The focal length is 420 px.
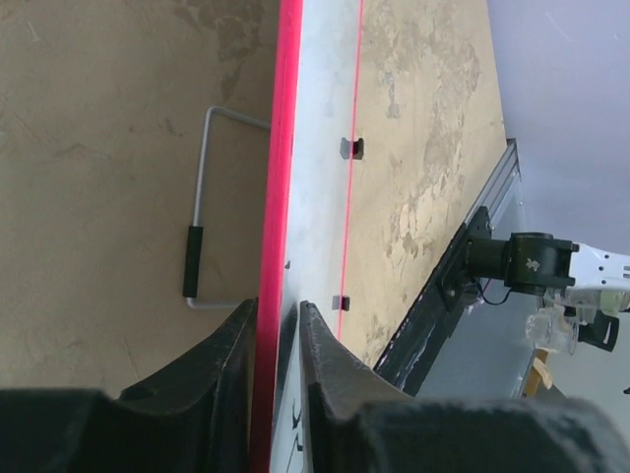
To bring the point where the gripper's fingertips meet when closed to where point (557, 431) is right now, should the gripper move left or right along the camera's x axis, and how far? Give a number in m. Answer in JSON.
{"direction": "right", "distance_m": 0.032}

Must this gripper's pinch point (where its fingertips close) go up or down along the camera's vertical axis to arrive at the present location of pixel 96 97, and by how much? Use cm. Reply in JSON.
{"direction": "up", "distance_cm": 11.0}

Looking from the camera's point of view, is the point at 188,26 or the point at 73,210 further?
the point at 188,26

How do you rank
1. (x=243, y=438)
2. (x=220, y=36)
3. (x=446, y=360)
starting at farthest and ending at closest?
(x=446, y=360) → (x=220, y=36) → (x=243, y=438)

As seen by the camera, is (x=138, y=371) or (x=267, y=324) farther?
(x=138, y=371)

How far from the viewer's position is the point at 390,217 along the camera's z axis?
0.53m

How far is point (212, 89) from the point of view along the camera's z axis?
31.4 cm

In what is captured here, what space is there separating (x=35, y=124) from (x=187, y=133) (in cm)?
9.7

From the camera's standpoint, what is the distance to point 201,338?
0.33m

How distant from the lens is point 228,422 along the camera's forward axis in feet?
0.25

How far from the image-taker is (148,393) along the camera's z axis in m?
0.07

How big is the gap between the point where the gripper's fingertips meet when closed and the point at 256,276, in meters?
0.22

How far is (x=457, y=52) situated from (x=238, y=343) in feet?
2.14

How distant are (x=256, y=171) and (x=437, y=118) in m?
0.35

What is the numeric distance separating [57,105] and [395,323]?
449mm

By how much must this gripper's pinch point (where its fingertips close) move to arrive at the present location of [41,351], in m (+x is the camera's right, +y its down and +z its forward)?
(-0.148, 0.042, 0.092)

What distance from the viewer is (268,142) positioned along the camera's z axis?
362 millimetres

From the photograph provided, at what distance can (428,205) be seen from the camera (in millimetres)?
600

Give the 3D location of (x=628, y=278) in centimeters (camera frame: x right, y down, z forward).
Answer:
(40.4, 5.4, 55.1)

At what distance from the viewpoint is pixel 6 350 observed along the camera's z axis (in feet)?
0.74

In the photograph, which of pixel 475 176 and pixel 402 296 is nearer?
pixel 402 296

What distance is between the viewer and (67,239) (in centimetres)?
24.6

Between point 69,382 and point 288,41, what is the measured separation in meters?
0.24

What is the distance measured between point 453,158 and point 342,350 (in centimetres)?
60.7

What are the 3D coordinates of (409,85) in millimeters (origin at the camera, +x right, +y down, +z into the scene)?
(119, -190, 535)

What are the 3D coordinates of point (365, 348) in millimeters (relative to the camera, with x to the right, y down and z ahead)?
(61, 134, 508)

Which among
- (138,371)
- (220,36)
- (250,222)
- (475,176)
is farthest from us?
(475,176)
